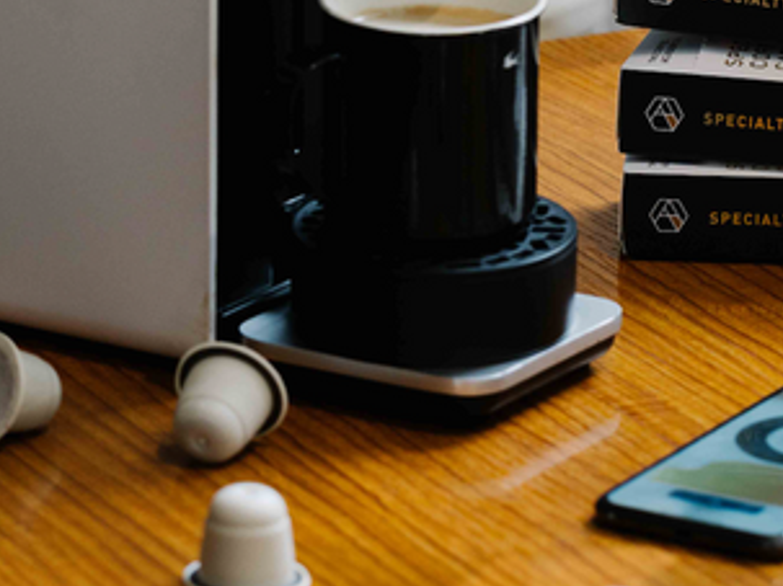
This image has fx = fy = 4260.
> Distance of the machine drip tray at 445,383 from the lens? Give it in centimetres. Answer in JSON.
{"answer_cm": 130.5}
